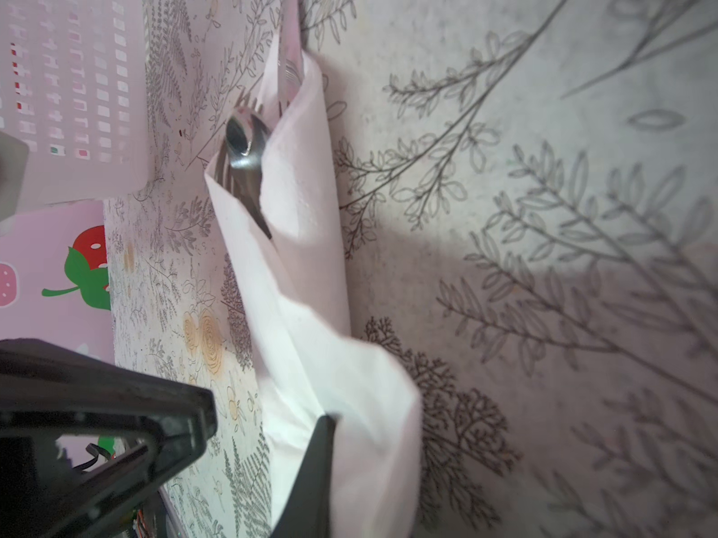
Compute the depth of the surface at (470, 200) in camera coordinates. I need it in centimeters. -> 6.8 centimeters
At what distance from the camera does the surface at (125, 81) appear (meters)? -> 0.220 meters
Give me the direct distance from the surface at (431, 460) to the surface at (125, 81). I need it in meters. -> 0.306 meters
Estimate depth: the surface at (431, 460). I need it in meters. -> 0.080 meters
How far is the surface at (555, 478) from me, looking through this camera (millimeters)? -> 61 millimeters
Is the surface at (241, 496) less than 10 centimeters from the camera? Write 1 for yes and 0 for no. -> 0
